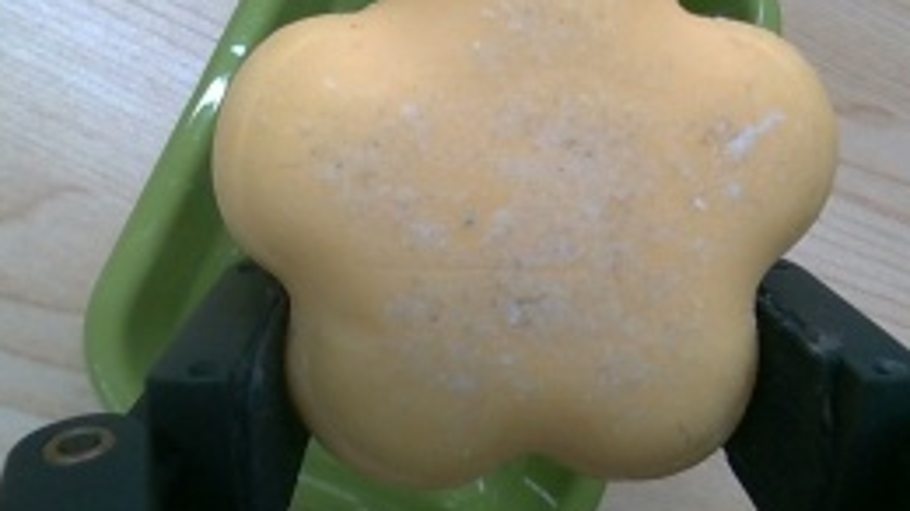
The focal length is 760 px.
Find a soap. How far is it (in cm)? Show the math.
Position in the image: (519, 176)
Opposite edges: (296, 391), (772, 34)
Span in the image = sqrt((772 - 296)**2 + (391 - 34)**2) = 595 px
Physical span ~ 6.2 cm
Depth = focal length * physical span / span in the image = 760 * 6.2 / 595 = 7.9 cm
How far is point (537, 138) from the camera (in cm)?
7.4
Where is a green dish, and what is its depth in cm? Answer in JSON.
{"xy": [159, 264], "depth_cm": 12.1}
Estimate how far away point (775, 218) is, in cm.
7.7
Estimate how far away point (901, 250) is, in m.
0.18
